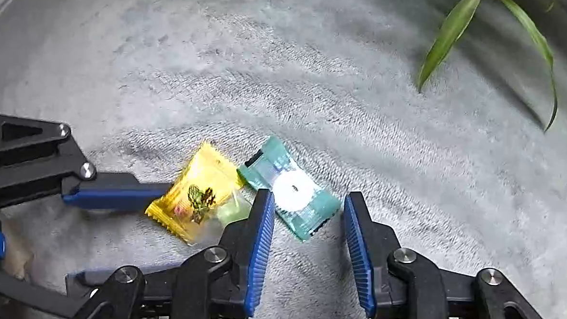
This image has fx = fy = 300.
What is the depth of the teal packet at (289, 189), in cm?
13.6
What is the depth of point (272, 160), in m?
0.134
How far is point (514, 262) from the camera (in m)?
0.106
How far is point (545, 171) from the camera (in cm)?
12.2
